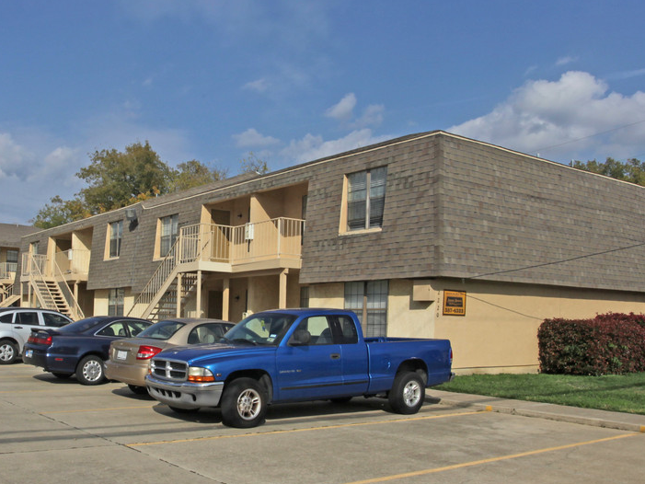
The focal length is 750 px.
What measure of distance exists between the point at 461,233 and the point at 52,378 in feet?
32.2

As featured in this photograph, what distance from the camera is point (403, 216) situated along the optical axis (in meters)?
18.3

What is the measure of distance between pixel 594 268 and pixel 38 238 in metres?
27.9

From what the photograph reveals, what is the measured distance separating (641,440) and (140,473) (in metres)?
7.07

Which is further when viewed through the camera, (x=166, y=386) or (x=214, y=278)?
(x=214, y=278)

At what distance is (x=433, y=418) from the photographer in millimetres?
12357

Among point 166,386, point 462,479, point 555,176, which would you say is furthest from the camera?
point 555,176

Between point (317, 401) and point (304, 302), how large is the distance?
9.02 meters

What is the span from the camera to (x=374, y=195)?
763 inches

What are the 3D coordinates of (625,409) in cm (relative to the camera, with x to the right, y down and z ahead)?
(483, 271, 1319)

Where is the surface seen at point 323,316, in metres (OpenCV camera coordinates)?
(-0.01, 1.15, 11.67)

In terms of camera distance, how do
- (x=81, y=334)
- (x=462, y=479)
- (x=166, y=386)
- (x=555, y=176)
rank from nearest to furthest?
(x=462, y=479)
(x=166, y=386)
(x=81, y=334)
(x=555, y=176)

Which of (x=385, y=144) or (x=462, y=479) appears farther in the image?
(x=385, y=144)

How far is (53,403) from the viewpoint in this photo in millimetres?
11948

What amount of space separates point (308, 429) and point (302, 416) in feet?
3.86

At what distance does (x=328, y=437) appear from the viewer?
10025mm

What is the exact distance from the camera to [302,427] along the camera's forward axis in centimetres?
1078

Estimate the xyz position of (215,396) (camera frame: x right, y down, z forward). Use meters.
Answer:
(-1.46, 2.11, 10.19)

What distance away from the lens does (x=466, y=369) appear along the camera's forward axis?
1836 cm

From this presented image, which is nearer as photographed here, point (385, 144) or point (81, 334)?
point (81, 334)

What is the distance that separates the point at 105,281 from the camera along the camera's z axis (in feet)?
100

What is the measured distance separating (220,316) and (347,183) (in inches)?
393

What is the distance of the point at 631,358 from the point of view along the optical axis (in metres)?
20.2
